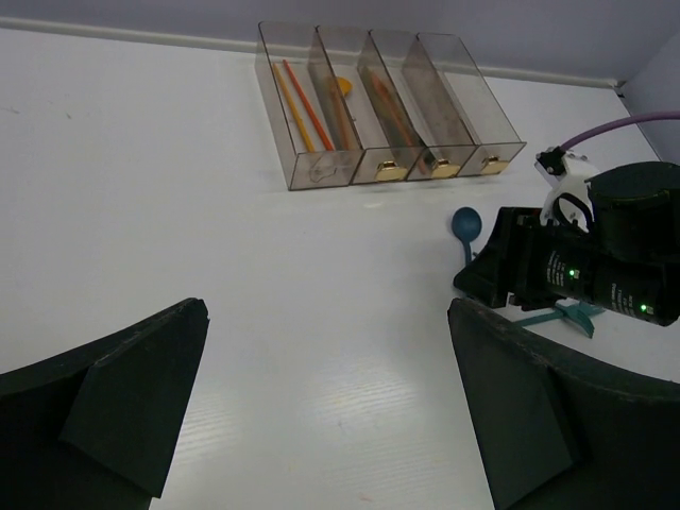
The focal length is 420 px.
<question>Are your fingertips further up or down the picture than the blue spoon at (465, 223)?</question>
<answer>The fingertips are further down in the picture.</answer>
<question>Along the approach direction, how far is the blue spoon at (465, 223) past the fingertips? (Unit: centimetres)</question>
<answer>The blue spoon at (465, 223) lies ahead of the gripper tips, along the gripper axis, by 28 centimetres.</answer>
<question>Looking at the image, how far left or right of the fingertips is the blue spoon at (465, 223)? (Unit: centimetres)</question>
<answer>Relative to the jaws, the side-to-side position of the blue spoon at (465, 223) is 16 centimetres right.</answer>
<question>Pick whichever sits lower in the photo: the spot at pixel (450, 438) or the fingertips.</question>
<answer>The spot at pixel (450, 438) is lower in the photo.</answer>
